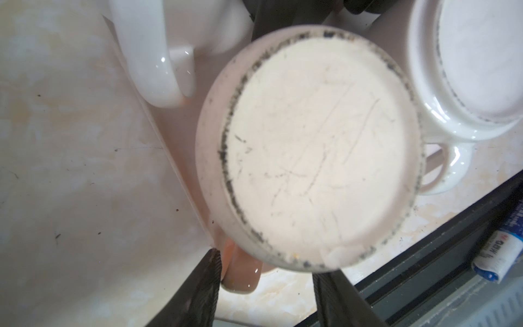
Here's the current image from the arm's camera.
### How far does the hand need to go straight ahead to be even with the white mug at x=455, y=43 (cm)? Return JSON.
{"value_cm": 2.7}

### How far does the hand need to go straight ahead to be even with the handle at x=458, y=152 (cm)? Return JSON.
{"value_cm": 2.6}

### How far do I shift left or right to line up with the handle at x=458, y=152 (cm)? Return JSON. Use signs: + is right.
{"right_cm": 10.6}

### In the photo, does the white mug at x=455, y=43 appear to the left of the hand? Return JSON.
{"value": false}

